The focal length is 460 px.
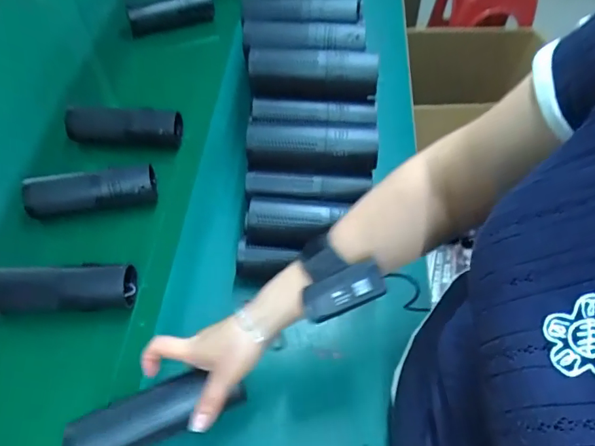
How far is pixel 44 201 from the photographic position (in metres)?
0.656

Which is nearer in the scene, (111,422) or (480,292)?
(480,292)

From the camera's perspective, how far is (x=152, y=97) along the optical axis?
131.7cm

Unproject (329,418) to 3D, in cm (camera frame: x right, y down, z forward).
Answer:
(3.8, 22.8, 53.1)

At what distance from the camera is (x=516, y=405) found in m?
0.194

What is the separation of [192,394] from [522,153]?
1.218 feet

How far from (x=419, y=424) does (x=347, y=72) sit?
42.4 cm

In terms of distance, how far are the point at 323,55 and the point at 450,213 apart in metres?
0.307

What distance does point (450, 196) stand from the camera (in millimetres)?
387

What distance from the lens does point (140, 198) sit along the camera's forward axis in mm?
677

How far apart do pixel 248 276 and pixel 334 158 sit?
0.613 feet

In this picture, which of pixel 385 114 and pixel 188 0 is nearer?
pixel 188 0

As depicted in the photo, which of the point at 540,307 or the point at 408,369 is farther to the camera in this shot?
the point at 408,369

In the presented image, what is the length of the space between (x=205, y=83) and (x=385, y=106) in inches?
19.68

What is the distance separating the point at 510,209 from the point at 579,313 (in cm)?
6.4

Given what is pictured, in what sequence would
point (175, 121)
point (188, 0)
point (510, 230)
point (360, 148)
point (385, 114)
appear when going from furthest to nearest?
point (385, 114) > point (188, 0) > point (175, 121) > point (360, 148) > point (510, 230)

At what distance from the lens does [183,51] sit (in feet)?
3.621

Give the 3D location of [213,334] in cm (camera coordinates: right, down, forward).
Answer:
(-7.8, 10.6, 44.3)

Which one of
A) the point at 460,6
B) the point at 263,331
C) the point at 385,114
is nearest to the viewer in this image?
the point at 263,331

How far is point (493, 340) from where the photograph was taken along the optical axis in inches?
8.58

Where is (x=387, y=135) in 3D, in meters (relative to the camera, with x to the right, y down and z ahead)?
(0.234, -0.225, 1.163)

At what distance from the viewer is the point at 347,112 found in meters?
0.600

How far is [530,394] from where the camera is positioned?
19.0 cm
